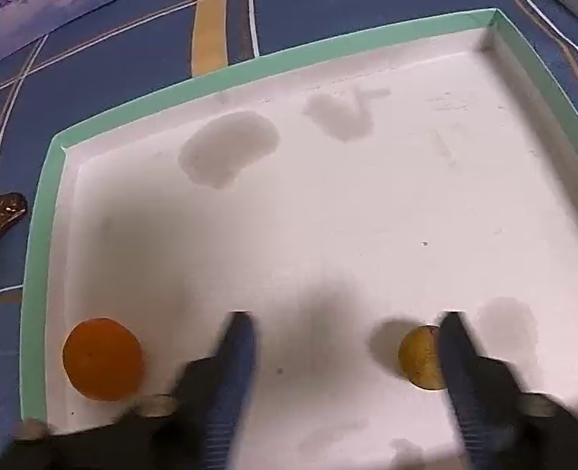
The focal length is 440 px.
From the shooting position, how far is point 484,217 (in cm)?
19.0

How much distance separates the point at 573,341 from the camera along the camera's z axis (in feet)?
0.509

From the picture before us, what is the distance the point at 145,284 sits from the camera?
21.9 cm

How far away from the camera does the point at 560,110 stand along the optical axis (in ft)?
0.593

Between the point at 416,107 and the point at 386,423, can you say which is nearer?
the point at 386,423

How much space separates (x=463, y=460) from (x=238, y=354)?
0.366 feet

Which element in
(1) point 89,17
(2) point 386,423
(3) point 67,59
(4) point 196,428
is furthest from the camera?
(1) point 89,17

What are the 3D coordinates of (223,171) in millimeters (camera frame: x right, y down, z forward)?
(-36, -34, 237)

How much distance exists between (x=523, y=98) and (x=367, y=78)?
0.091 meters

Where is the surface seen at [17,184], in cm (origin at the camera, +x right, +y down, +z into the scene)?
(-20.6, -3.4, 28.4)

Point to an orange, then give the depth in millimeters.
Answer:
[103,356], 176 millimeters

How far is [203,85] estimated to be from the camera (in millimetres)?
241

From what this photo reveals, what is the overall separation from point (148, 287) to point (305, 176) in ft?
0.327

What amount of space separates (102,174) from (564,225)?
26.3cm

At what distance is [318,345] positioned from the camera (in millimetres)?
184

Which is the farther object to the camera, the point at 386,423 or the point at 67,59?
the point at 67,59

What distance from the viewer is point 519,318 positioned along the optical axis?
6.54 inches

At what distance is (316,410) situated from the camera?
173 mm

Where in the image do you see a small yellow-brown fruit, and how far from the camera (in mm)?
[417,355], 153 mm
